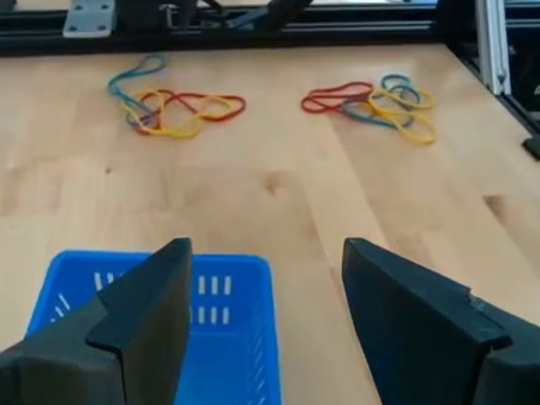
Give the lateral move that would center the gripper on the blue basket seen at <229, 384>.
Estimate: 1.0 cm to the left.
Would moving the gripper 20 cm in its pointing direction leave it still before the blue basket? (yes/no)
No.
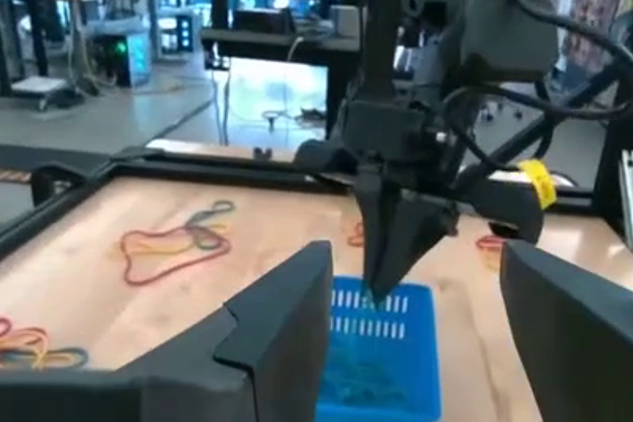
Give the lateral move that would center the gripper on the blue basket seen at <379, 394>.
Estimate: 0.5 cm to the left.
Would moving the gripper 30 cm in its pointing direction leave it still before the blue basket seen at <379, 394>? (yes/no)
No.
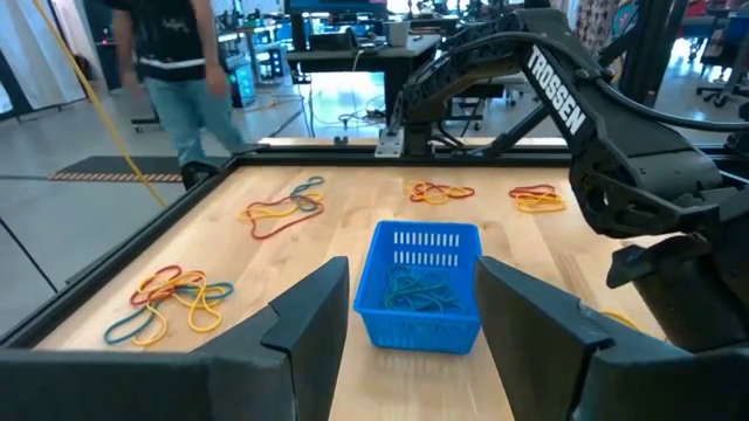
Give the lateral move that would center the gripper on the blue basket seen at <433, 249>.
Estimate: 5.4 cm to the right.
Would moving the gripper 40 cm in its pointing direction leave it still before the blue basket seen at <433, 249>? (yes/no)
No.
